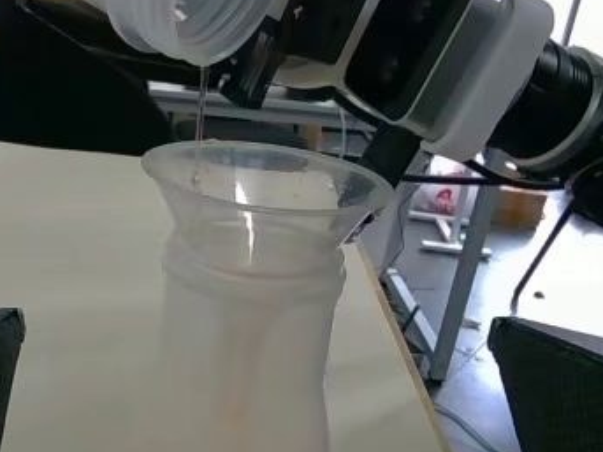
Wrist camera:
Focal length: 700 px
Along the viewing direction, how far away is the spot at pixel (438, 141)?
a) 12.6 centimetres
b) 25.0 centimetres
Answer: b)
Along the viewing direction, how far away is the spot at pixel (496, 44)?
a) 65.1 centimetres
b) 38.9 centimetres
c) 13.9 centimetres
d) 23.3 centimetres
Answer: d)
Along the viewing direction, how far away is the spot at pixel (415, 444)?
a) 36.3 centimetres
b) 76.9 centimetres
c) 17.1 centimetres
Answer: a)
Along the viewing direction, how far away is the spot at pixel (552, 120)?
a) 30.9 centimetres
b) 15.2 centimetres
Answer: a)
